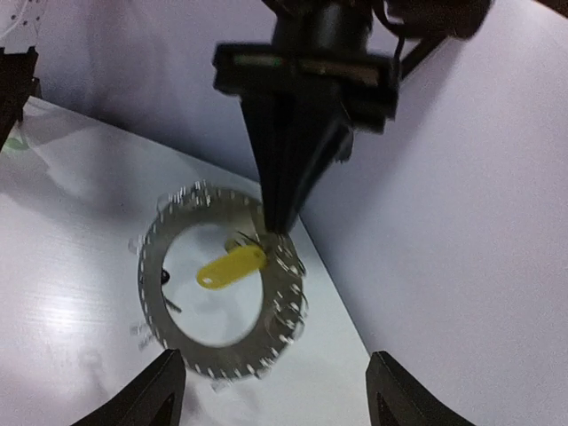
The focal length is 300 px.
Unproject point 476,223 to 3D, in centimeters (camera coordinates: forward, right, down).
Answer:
(55.6, 42.9, 2.1)

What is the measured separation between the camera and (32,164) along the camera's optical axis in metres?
0.330

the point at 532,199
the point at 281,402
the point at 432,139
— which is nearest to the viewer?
the point at 281,402

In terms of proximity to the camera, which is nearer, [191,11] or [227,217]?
[227,217]

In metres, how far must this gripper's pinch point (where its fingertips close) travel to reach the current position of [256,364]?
0.073

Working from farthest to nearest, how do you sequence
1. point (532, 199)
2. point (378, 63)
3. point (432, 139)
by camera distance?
1. point (432, 139)
2. point (532, 199)
3. point (378, 63)

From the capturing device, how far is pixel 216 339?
376 millimetres

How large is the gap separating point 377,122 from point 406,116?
2.184 feet

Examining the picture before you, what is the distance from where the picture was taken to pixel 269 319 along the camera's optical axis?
0.166 metres

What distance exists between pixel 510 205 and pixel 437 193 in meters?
0.176

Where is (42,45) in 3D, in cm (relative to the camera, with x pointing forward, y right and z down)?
(38.9, -43.7, -31.3)

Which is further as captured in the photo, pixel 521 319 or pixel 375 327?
pixel 375 327

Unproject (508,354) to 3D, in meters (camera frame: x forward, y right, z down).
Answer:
(0.432, 0.460, 0.279)

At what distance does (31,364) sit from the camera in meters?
0.193

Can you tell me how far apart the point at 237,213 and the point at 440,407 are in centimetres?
15.4

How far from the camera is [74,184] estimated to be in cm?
37.2

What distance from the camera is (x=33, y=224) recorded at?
0.934ft

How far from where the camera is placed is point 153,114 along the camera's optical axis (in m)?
0.600

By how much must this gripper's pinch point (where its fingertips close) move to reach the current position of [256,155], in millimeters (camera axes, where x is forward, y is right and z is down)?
(63, -10, -82)

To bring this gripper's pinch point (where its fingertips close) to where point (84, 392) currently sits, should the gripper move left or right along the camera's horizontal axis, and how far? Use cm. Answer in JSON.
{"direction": "left", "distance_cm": 18.2}

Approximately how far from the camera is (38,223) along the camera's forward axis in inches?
11.49

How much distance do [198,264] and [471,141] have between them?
0.644m

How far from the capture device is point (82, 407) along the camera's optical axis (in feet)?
0.660

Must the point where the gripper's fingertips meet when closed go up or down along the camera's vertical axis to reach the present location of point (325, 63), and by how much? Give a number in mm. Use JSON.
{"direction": "up", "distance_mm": 125}

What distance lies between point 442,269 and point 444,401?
292mm

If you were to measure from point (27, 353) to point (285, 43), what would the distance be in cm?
32.9
